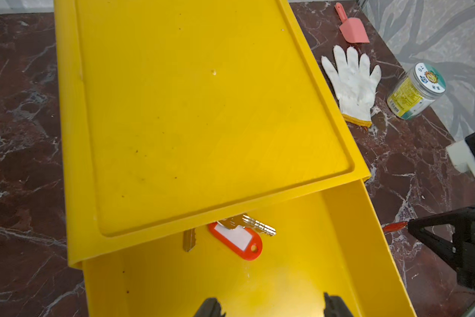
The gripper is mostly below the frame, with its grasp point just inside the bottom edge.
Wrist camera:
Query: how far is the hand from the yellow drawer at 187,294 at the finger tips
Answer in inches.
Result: around 4.5 inches
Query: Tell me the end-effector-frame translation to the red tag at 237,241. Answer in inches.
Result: 1.1 inches to the left, 2.2 inches down, 3.7 inches forward
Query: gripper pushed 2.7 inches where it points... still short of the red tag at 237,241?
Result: yes
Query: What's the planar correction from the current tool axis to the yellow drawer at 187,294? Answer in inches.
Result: 2.4 inches to the left, 2.9 inches down
